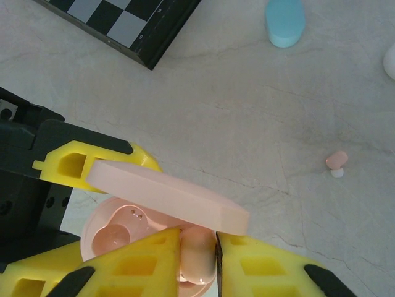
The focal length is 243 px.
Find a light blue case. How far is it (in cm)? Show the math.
Position in the image: (285, 21)
Opposite edges: (266, 24), (305, 24)
Size in the image = 305 − 266 = 39 px
Physical size ≈ 4.3 cm
Distance from the camera = focal length × physical size ÷ size in the image = 243 × 4.3 ÷ 39 = 26.8 cm
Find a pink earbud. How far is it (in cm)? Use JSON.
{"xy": [198, 261], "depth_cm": 8.3}
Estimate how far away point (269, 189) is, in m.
0.269
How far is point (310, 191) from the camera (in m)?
0.259
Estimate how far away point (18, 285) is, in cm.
9.2
